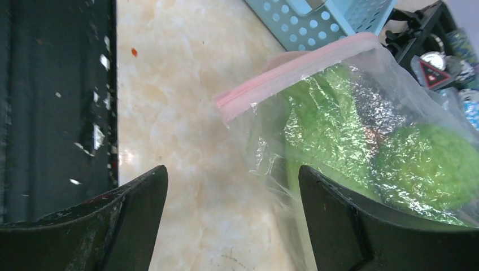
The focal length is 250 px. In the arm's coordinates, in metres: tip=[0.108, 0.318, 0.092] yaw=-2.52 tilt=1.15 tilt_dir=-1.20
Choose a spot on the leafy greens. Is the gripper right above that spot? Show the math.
Leafy greens: at (435, 164)
Where the gripper would land: (190, 176)
Offset right in the image ≈ 0.154 m
Offset up in the image ≈ 0.009 m
Image right, in the arm's axes = (cos(yaw), sin(yaw)) = (cos(-2.52), sin(-2.52)) = (-0.813, -0.582)
Image up, in the arm's axes = (-sin(yaw), cos(yaw)) = (0.582, -0.813)
Move = offset right · image right + offset up · image up = 0.154 · (-0.813, -0.582) + 0.009 · (0.582, -0.813) = (-0.120, -0.097) m
New position = tip + move = (0.108, 0.318) + (-0.120, -0.097) = (-0.012, 0.221) m
Length of the move = √((-0.120)² + (-0.097)²) = 0.154 m
Lined up (within 0.02 m)? 0.154 ≥ 0.02, so no
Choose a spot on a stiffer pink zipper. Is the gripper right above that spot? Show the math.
Stiffer pink zipper: at (294, 65)
Where the gripper would land: (190, 176)
Offset right in the image ≈ 0.040 m
Offset up in the image ≈ 0.075 m
Image right, in the arm's axes = (cos(yaw), sin(yaw)) = (cos(-2.52), sin(-2.52)) = (-0.813, -0.582)
Image up, in the arm's axes = (-sin(yaw), cos(yaw)) = (0.582, -0.813)
Move = offset right · image right + offset up · image up = 0.040 · (-0.813, -0.582) + 0.075 · (0.582, -0.813) = (0.011, -0.084) m
New position = tip + move = (0.108, 0.318) + (0.011, -0.084) = (0.119, 0.234) m
Length of the move = √(0.011² + (-0.084)²) = 0.085 m
Lined up (within 0.02 m)? 0.085 ≥ 0.02, so no
